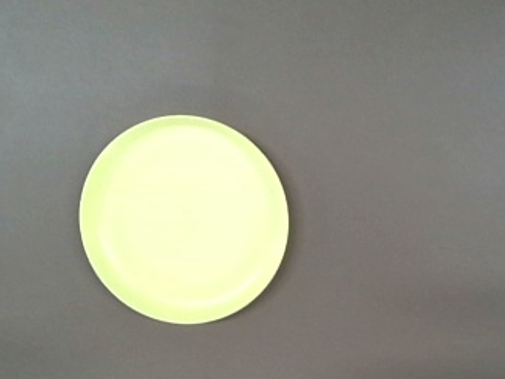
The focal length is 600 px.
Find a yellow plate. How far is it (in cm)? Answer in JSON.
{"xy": [184, 210], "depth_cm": 53.5}
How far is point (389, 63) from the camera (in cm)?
51.4
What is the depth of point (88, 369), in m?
0.567
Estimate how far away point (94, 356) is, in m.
0.565
